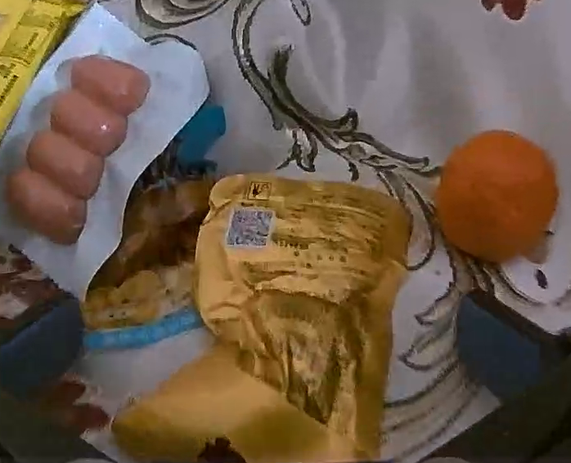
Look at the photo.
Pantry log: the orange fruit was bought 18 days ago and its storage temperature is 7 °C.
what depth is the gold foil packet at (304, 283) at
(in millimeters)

about 161 mm

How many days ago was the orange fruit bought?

The orange fruit was bought 18 days ago.

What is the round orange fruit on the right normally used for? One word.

Eating

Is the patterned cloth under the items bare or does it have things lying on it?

It has several things lying on it.

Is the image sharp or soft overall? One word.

Soft

